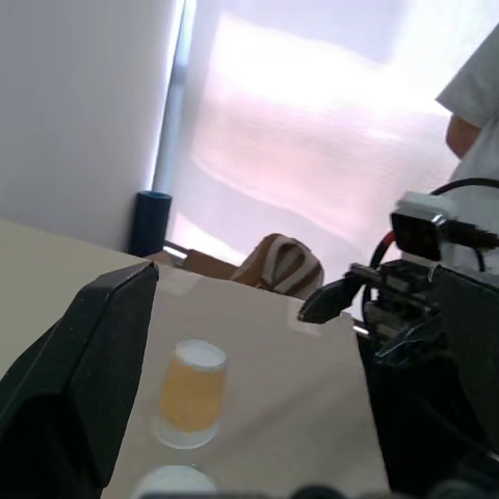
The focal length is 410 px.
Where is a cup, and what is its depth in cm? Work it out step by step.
Pixel: (190, 393)
Edges: (185, 448), (198, 339)
Span in pixels = √((198 - 185)² + (448 - 339)²) = 110 px
Physical span ≈ 10.0 cm
Distance from the camera = focal length × physical span / span in pixels = 410 × 10.0 / 110 = 37.3 cm
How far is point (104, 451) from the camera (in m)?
0.07
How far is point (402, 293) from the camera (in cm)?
30.8
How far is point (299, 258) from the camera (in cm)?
132.9
